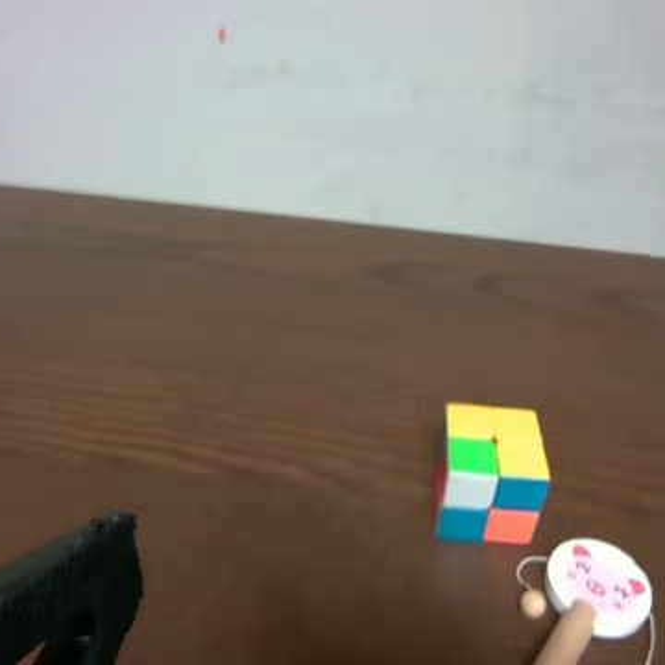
[request] I need the offset from my fingertips to the wooden stick at x=568, y=628 along my own left/right, up/down and forward/back axes. Measure in m.
[reply] right: 0.066m; down: 0.162m; forward: 0.110m
[request] How much does the wrist need to advance for the fingertips to be even with the multicoloured cube at x=494, y=477 (m)?
[reply] roughly 0.157m
